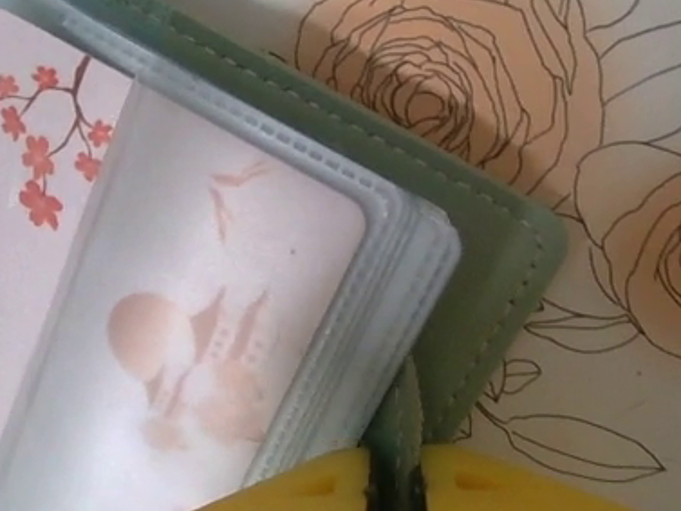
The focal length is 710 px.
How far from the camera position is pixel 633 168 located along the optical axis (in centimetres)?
8.3

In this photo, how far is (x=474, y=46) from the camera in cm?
8.5

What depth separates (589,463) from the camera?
94 millimetres

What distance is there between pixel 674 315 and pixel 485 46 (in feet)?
0.134

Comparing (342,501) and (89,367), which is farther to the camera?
(89,367)

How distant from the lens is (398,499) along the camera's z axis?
8.8 centimetres

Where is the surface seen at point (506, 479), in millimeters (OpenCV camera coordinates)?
(19, 25, 79)

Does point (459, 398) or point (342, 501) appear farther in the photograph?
point (459, 398)

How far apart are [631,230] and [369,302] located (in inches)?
1.32

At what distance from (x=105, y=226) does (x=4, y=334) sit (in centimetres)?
2.4

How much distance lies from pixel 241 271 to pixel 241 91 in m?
0.024

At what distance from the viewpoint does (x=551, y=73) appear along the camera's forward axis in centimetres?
8.3

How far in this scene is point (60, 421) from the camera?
0.101 m

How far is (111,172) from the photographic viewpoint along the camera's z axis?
0.289ft

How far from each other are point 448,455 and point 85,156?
0.189 feet

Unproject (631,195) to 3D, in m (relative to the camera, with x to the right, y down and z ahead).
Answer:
(0.036, -0.007, 0.084)

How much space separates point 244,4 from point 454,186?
37mm

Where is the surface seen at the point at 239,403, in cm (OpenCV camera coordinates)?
(-1.3, 1.9, 9.2)

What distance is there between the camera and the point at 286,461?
93 millimetres

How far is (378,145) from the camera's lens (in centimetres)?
8.9
